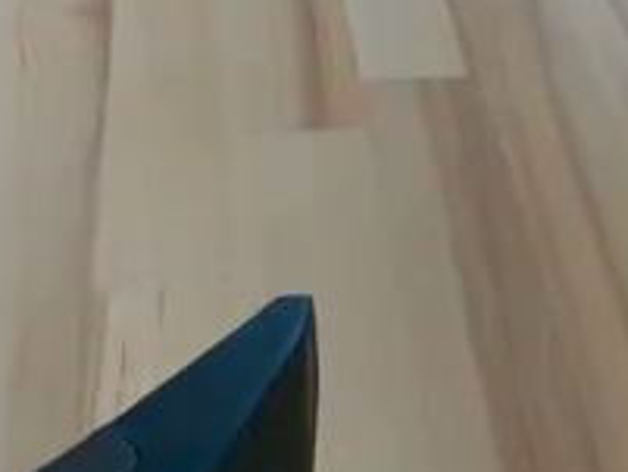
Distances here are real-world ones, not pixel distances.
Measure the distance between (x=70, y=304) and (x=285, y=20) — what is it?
0.505 feet

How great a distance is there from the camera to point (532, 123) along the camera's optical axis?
36.8 cm

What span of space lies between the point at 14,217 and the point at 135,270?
0.046m

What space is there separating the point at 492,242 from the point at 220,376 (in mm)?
254

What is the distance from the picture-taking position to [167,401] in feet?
0.268

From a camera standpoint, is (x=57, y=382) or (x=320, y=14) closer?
(x=57, y=382)

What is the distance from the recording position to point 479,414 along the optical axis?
0.290 m

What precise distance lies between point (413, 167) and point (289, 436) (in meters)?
0.268

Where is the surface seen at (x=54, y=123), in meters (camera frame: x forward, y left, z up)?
(0.364, 0.089, 0.040)

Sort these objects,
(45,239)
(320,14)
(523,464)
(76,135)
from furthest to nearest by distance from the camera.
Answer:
1. (320,14)
2. (76,135)
3. (45,239)
4. (523,464)

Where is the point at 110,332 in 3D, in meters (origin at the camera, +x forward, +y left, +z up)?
(0.307, 0.058, -0.028)

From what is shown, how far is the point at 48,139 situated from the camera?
0.359m

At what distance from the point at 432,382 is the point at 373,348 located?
21 millimetres

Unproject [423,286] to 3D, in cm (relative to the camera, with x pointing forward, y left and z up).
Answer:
(31.9, -3.5, -1.5)

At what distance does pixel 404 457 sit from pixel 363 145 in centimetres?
12.1

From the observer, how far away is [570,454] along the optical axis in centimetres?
28.1

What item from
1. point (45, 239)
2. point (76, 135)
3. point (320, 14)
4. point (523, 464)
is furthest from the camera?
point (320, 14)

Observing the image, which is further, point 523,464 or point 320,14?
point 320,14

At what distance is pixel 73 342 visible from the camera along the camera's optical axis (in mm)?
304

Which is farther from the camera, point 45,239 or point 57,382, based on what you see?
point 45,239

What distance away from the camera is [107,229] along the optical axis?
33.3 cm

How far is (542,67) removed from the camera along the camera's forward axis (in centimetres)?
39.0

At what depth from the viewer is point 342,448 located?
282mm
